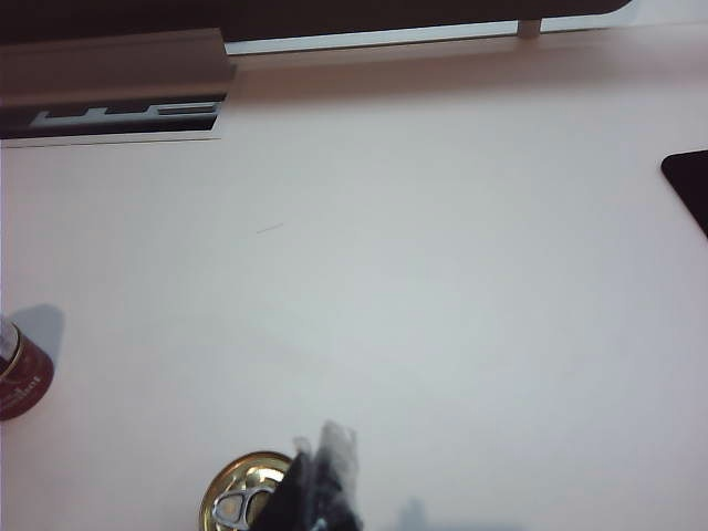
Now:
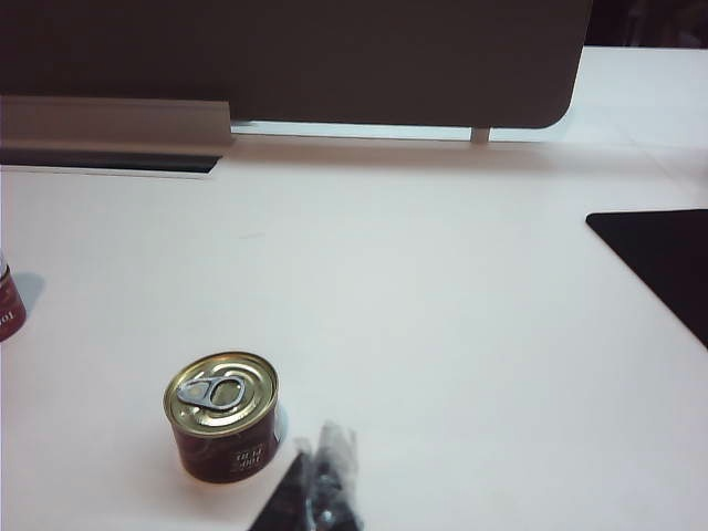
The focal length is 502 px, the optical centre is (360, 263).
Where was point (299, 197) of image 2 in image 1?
[316, 158]
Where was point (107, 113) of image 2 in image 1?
[88, 56]
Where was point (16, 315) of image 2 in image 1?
[42, 376]
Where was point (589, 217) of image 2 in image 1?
[665, 161]
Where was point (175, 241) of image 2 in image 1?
[188, 242]
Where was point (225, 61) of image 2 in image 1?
out of view
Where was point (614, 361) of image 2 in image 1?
[688, 395]
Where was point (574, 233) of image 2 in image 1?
[645, 188]
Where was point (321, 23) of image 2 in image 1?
out of view
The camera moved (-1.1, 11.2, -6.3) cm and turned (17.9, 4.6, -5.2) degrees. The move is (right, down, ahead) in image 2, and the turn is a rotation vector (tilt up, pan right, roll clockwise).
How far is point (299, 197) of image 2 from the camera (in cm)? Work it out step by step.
Match in image 1: (316, 158)
Lens distortion: small
With the camera's turn undone = (316, 158) rotated by (-17.9, -4.6, 5.2) degrees = (278, 311)
Disparity in y = 311 - 197 = 114 px
Pixels from centre = 311 - 263 = 48 px
Depth = (focal length * move down - pixels from centre * move ahead) / disparity = (502 * 11.2 - 48 * (-6.3)) / 114 = (5622.4 - (-302.4)) / 114 = 5924.8 / 114 = 52.0 cm
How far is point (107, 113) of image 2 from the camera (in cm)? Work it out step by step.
Match in image 1: (88, 56)
Lens distortion: small
With the camera's turn undone = (88, 56) rotated by (-17.9, -4.6, 5.2) degrees = (71, 194)
Disparity in y = 194 - 113 = 81 px
Pixels from centre = 194 - 263 = -69 px
Depth = (focal length * move down - pixels from centre * move ahead) / disparity = (502 * 11.2 - (-69) * (-6.3)) / 81 = (5622.4 - 434.7) / 81 = 5187.7 / 81 = 64.0 cm
